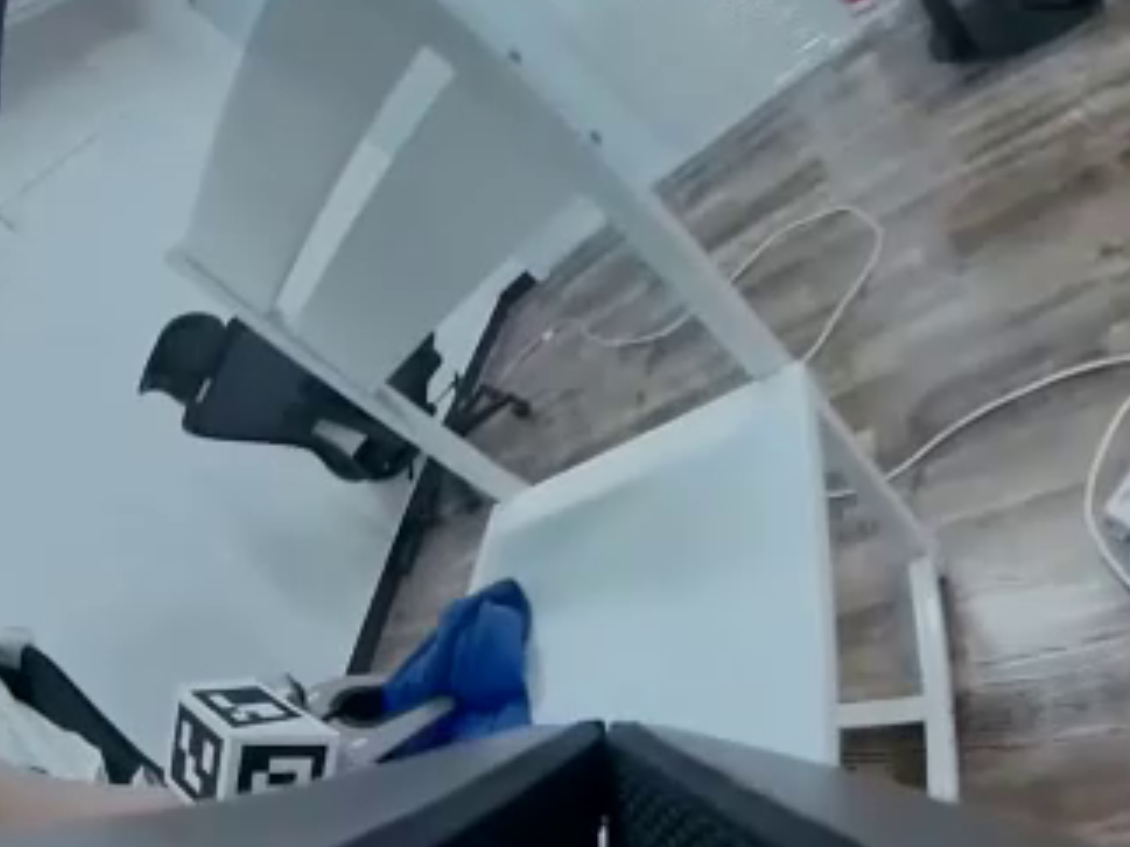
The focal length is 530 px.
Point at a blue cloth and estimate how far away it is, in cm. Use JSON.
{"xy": [470, 659], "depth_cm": 39.8}
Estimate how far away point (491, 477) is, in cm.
58.7
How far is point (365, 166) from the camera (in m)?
2.412
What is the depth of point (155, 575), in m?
1.387
